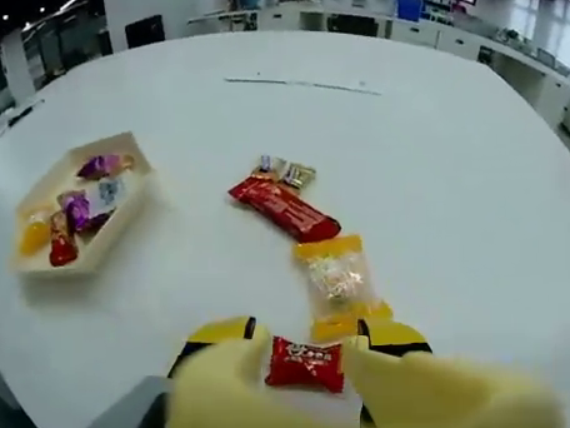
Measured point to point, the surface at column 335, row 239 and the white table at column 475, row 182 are 18.8 centimeters apart.
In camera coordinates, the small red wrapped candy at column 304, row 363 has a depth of 13.2 centimeters.
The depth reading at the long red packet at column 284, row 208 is 20.7 centimeters.
